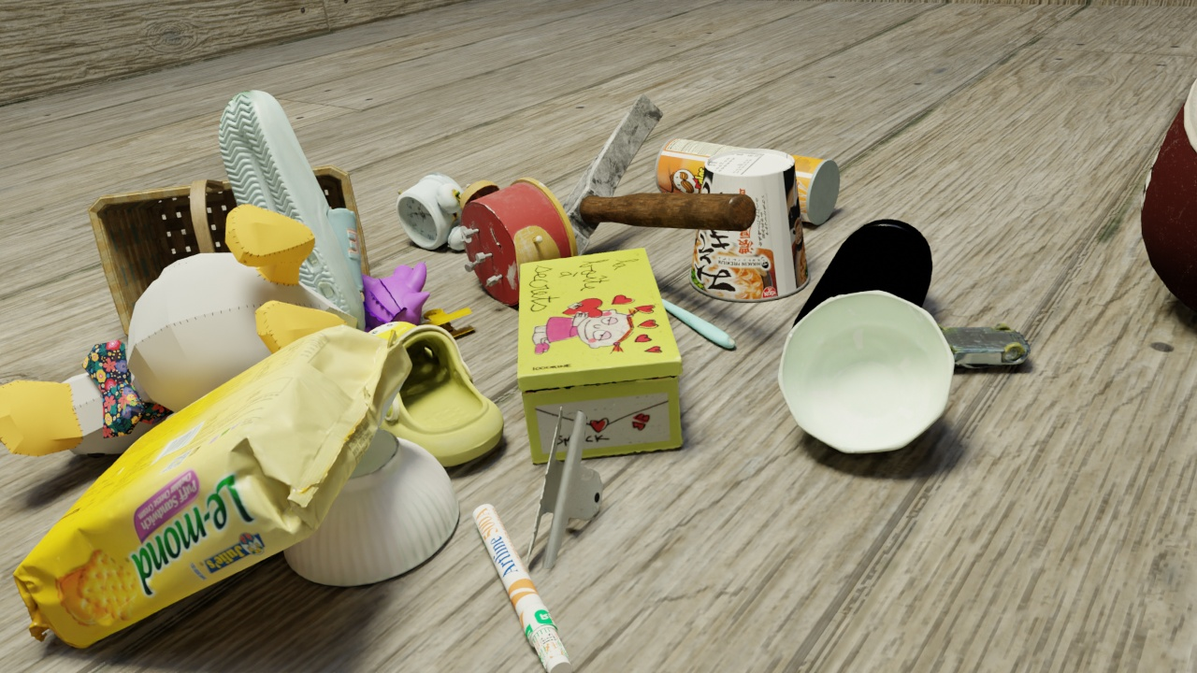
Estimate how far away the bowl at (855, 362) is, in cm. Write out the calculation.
Edges: (777, 371), (953, 371)
Real size across the line of sight ≈ 12.7 cm
Size in the image = 953 − 777 = 176 px
Focal length ≈ 860 px
Distance from the camera = focal length × real size / size in the image = 860 × 12.7 / 176 = 62.1 cm
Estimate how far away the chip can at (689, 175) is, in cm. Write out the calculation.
Edges: (656, 168), (838, 194)
Real size across the line of sight ≈ 22.3 cm
Size in the image = √((838 − 656)² + (194 − 168)²) = 184 px
Distance from the camera = focal length × real size / size in the image = 860 × 22.3 / 184 = 104.2 cm
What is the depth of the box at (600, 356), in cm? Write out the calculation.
Edges: (600, 252), (600, 456)
Real size across the line of sight ≈ 16.9 cm
Size in the image = 456 − 252 = 204 px
Distance from the camera = focal length × real size / size in the image = 860 × 16.9 / 204 = 71.2 cm
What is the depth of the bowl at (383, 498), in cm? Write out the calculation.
Edges: (422, 447), (318, 584)
Real size across the line of sight ≈ 11.4 cm
Size in the image = √((422 − 318)² + (584 − 447)²) = 172 px
Distance from the camera = focal length × real size / size in the image = 860 × 11.4 / 172 = 57.0 cm
